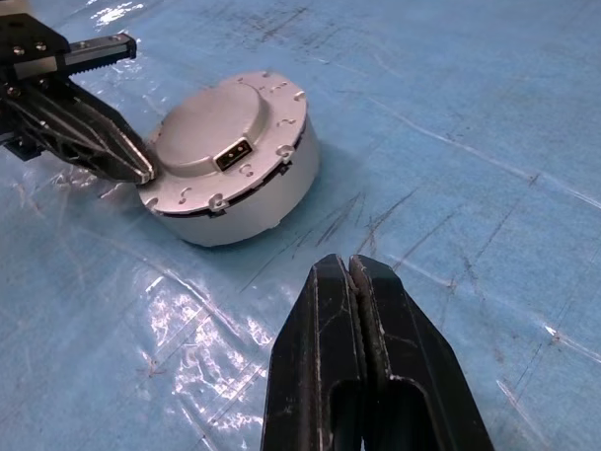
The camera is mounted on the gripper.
**Question:** From where this photo was taken, how far away is point column 56, row 381?
[1] 7.1 inches
[2] 12.8 inches
[3] 23.1 inches
**Answer:** 1

**Question:** Along the viewing direction, how far away is the motor housing at pixel column 258, row 206?
[1] 12.7 inches
[2] 6.7 inches
**Answer:** 2

**Question:** How far back is point column 160, row 188 relative to point column 460, row 323, as seen by the camera?
[1] 2.5 inches
[2] 1.7 inches
[3] 3.9 inches
[4] 1.1 inches
**Answer:** 4

**Question:** Please identify which of point column 62, row 235 and point column 596, row 93 is nearest the camera.
[1] point column 596, row 93
[2] point column 62, row 235
**Answer:** 1

**Question:** Quick one: point column 475, row 22 nearer the lens than point column 239, row 365?
[1] No
[2] Yes
**Answer:** 1

**Question:** How far is point column 596, row 93 away from the motor housing at pixel column 258, row 206?
[1] 3.6 inches
[2] 1.7 inches
[3] 15.6 inches
[4] 7.5 inches
**Answer:** 4

